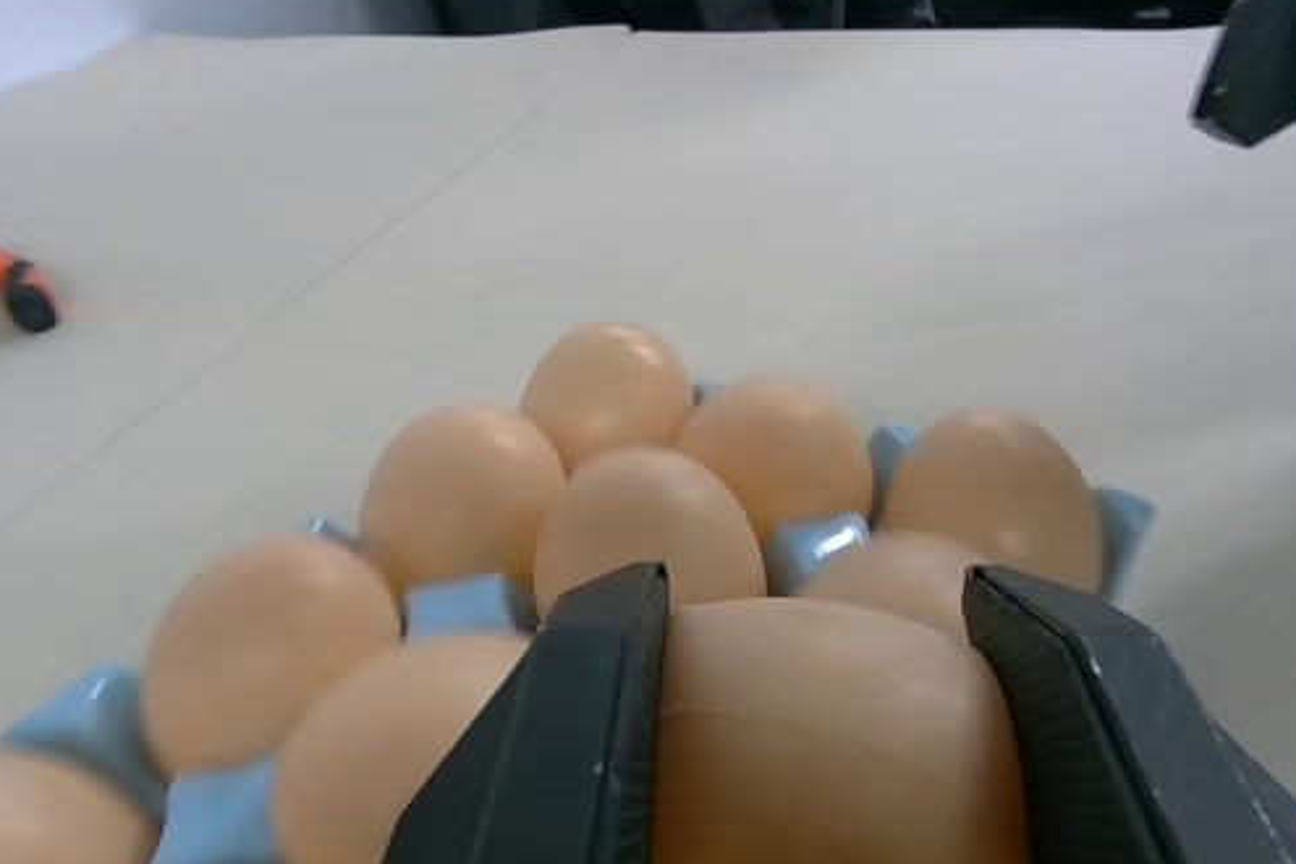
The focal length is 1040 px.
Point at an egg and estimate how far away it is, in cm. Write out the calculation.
Position in the image: (284, 611)
Edge pixels: (148, 735), (359, 556)
Apparent size = sqrt((359 - 148)^2 + (735 - 556)^2) = 277 px
Real size ≈ 4.3 cm
Distance from the camera = focal length * real size / apparent size = 1040 * 4.3 / 277 = 16.1 cm
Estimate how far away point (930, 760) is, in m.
0.081
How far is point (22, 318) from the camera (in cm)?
38.9
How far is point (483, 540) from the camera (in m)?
0.187
